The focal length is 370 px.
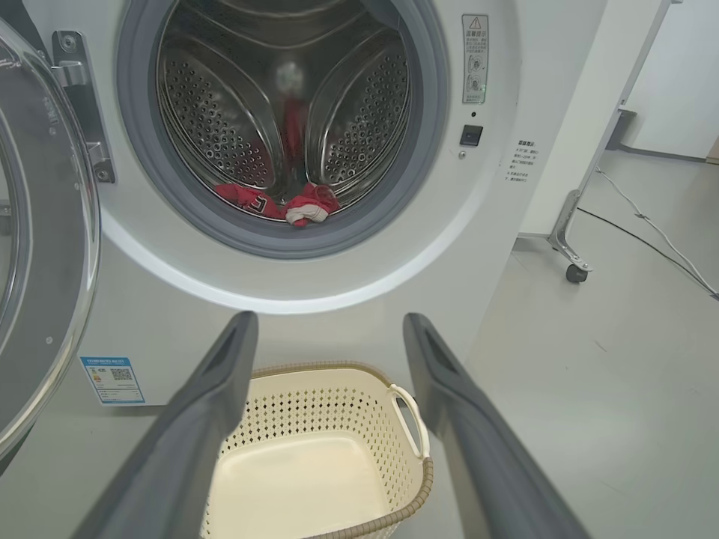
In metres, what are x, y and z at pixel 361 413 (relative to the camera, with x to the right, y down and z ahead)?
(0.003, 0.205, 0.521)

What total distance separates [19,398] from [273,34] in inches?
23.35

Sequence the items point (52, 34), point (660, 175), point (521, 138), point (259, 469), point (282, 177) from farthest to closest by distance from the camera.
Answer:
point (660, 175)
point (282, 177)
point (259, 469)
point (521, 138)
point (52, 34)

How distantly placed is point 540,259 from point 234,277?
1.004m

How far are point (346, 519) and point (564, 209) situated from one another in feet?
3.394

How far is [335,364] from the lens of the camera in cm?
49.1

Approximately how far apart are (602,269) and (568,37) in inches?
40.27

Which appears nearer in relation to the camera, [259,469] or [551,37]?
[551,37]

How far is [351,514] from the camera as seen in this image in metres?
0.465

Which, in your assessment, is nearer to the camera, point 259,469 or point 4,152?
point 4,152

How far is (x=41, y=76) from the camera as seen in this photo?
6.79 inches

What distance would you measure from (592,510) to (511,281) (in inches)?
23.17

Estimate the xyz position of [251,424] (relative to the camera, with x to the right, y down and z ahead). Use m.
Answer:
(-0.148, 0.214, 0.499)

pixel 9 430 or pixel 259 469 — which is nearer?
pixel 9 430

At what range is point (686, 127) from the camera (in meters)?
2.625

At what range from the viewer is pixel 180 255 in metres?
0.408

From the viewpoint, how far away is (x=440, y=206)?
424 mm

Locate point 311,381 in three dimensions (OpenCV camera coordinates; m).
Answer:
(-0.064, 0.152, 0.494)

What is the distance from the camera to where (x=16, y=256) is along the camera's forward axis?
9.25 inches

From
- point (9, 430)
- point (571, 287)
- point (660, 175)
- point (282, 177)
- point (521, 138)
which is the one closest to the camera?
point (9, 430)

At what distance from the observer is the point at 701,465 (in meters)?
0.613

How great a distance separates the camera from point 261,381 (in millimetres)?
471

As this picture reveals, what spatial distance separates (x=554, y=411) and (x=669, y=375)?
1.103 feet
